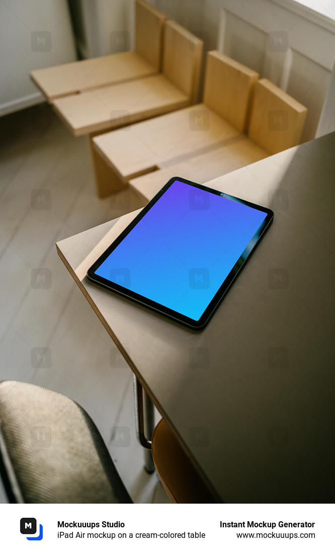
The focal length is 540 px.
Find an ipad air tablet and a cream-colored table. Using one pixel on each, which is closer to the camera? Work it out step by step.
Ipad air tablet: pixel (182, 250), depth ≈ 80.9 cm
Cream-colored table: pixel (248, 341), depth ≈ 72.7 cm
Depths: 72.7 < 80.9
Answer: cream-colored table
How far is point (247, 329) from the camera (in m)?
0.737
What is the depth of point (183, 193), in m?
0.872
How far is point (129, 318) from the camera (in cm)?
74.9
